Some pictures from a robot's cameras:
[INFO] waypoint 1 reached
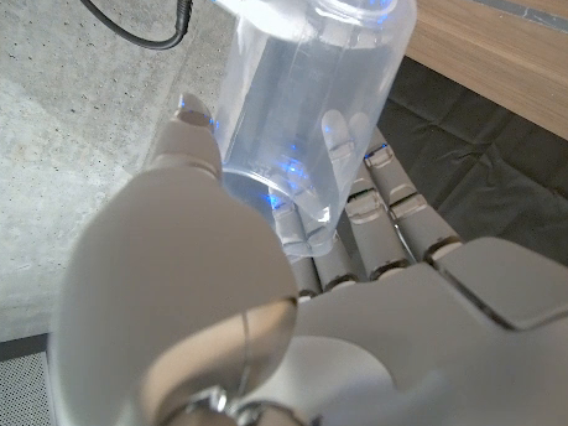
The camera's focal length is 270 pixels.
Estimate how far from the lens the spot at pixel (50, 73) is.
761 millimetres.

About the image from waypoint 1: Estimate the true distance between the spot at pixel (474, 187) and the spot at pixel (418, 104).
204 millimetres.

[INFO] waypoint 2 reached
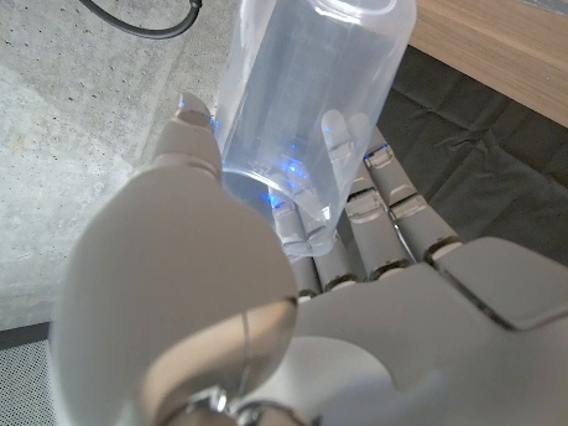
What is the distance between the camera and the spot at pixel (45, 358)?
1177 millimetres.

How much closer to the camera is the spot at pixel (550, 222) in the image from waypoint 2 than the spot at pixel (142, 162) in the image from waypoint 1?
631 millimetres.

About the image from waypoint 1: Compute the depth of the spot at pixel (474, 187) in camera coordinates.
497 millimetres.

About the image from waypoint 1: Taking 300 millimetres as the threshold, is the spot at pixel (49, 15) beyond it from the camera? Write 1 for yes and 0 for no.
1

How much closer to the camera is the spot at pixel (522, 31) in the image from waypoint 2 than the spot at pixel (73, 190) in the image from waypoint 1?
662 millimetres.

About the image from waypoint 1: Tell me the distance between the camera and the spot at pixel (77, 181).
960 millimetres.

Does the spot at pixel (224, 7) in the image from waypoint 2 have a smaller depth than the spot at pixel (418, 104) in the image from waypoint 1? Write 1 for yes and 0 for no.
0

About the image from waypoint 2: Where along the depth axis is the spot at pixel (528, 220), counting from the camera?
437 millimetres.

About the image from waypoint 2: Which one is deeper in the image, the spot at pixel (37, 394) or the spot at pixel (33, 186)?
The spot at pixel (37, 394).

